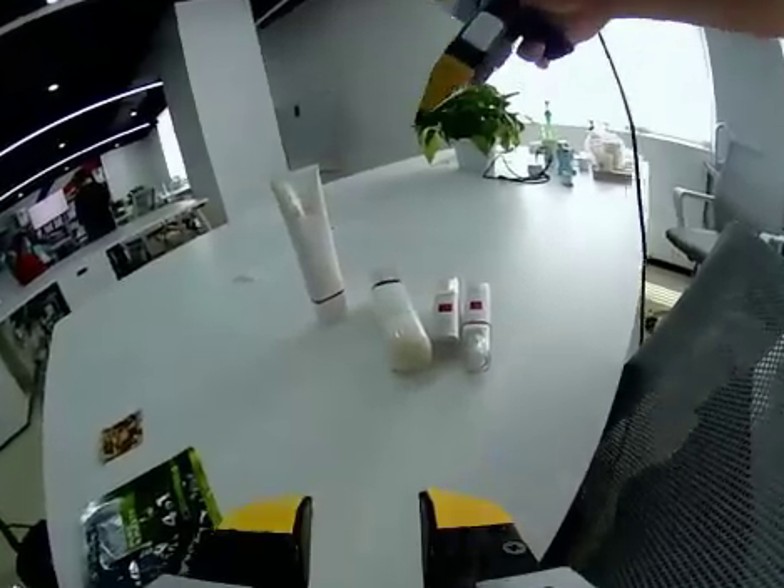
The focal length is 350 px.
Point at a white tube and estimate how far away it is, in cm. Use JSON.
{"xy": [310, 238], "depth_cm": 37.7}
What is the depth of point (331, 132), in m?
3.085
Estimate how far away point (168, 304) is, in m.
0.611
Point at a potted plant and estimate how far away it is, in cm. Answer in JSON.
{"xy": [473, 114], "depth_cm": 93.9}
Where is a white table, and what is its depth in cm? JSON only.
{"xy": [261, 396], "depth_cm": 34.2}
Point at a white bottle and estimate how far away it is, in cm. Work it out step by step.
Position in the image: (398, 329)
Endpoints: (380, 328), (418, 316)
Apparent size = sqrt((418 - 380)^2 + (328 - 316)^2) = 40 px
Real size: about 3.9 cm
Distance = focal length * real size / apparent size = 350 * 3.9 / 40 = 34.1 cm
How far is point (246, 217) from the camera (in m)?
1.102
